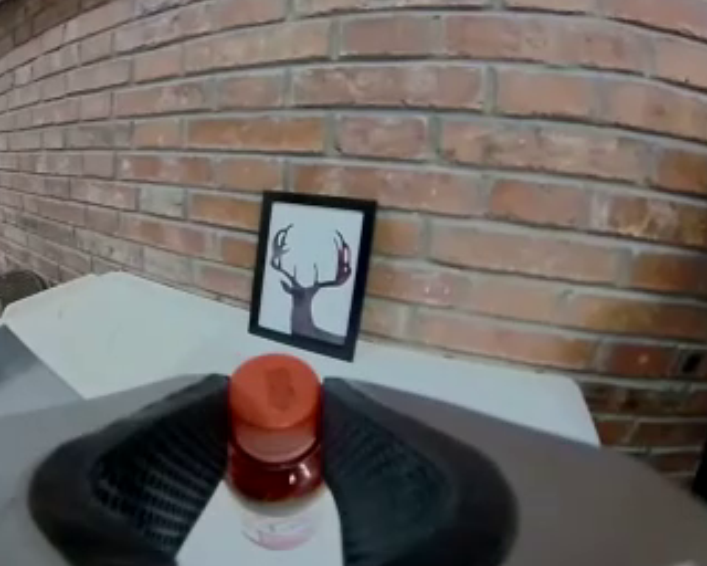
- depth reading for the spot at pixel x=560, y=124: 32.3 centimetres
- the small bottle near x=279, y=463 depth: 11.0 centimetres
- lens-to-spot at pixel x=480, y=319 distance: 43.2 centimetres
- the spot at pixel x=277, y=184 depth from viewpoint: 42.7 centimetres
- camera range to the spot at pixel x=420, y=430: 8.2 centimetres
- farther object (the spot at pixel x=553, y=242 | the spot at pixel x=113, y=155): the spot at pixel x=113, y=155
